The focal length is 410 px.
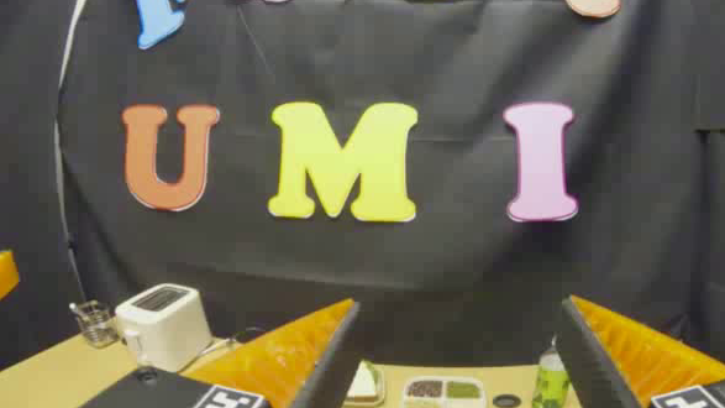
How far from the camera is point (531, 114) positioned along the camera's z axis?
2.708 ft

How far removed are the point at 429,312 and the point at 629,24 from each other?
0.968 meters

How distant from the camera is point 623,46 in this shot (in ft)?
2.387

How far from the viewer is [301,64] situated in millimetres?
926

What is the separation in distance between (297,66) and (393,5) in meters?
0.297

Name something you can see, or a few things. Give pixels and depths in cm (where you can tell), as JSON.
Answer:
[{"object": "glass", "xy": [93, 323]}, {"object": "green bottle", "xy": [548, 380], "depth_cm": 54.7}, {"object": "small plate", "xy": [363, 382], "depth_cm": 72.5}, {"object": "divided white dish", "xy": [444, 398], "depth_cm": 67.8}]

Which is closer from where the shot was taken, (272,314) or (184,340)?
(184,340)

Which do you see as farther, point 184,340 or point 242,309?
point 242,309

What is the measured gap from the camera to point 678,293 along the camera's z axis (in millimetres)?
782

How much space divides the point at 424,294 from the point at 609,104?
2.265 feet

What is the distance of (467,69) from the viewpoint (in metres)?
0.848

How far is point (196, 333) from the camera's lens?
2.812 feet

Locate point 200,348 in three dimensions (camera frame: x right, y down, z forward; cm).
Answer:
(-41.2, 40.1, 85.7)

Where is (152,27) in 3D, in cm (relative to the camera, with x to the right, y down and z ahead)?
(-58.9, -48.0, 84.4)

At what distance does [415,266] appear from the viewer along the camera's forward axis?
36.46 inches

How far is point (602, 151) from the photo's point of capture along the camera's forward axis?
797 millimetres

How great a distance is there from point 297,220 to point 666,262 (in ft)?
3.093
